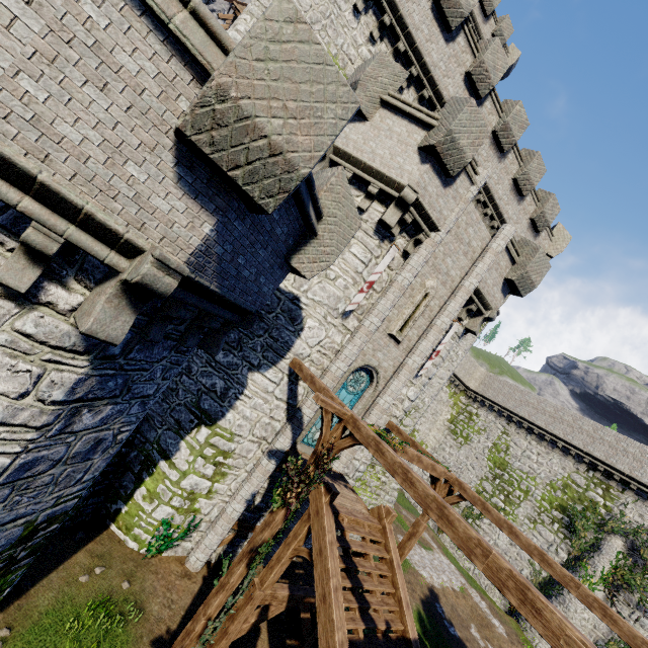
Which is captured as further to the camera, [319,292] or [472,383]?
[472,383]

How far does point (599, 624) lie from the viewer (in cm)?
2139

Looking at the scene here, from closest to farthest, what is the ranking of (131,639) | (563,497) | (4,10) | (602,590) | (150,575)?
(4,10) < (131,639) < (150,575) < (602,590) < (563,497)

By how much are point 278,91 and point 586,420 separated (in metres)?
34.3

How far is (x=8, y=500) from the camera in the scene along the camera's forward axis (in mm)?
5023

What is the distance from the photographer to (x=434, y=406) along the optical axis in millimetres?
34500

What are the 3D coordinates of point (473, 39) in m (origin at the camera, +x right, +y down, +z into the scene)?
(6.41, -12.18, 13.90)

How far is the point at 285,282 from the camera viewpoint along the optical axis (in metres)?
11.0

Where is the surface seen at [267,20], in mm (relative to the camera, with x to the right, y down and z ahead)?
(-582, -3141, 3355)

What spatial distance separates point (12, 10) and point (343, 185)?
16.8 feet

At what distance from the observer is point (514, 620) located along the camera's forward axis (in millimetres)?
23266

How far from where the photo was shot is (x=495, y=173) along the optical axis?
16.7 meters

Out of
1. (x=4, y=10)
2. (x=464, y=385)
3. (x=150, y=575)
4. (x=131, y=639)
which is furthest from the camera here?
(x=464, y=385)

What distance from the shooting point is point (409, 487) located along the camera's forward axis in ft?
19.4

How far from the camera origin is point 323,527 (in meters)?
8.28

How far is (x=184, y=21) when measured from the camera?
350cm

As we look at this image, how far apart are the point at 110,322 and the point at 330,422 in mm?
5118

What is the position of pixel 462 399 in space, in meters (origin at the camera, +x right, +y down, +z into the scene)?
(15.22, 8.31, 35.69)

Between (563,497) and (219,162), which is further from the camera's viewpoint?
(563,497)

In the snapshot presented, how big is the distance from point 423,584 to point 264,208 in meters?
23.9

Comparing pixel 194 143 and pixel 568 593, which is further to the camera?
pixel 568 593

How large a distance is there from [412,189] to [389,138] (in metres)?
2.06

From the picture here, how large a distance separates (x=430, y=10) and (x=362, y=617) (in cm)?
2010
